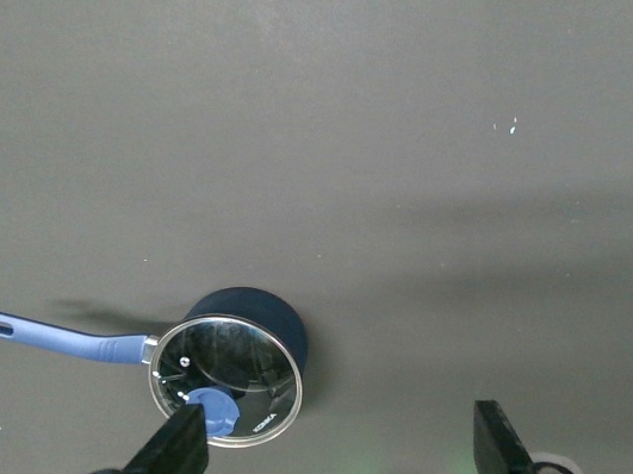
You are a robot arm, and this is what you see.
Operator: In gripper-forward terms, how far away is the pot @ <230, 366> from the tips (cm)?
Robot: 33.9 centimetres
Operator: How far must the arm move sideways so the gripper is aligned with the pot @ <230, 366> (cm)?
Robot: 14.6 centimetres left
